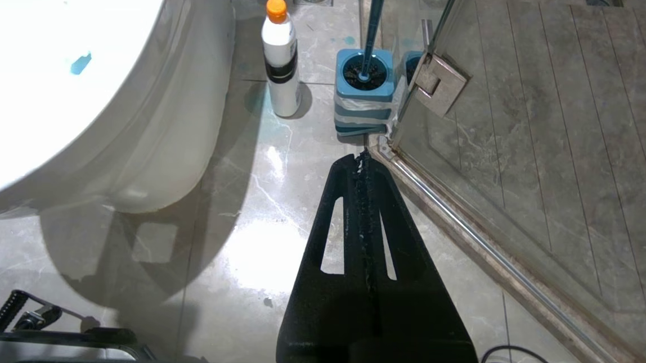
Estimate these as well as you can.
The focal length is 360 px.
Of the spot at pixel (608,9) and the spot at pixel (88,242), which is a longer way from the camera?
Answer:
The spot at pixel (88,242).
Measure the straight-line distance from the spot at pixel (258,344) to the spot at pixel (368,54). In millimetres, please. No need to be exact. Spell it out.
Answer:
Five hundred thirty millimetres.
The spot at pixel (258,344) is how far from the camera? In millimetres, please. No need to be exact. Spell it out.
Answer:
Six hundred twenty-four millimetres.
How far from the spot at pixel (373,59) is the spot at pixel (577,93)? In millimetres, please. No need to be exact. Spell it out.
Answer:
Three hundred fifty-one millimetres.
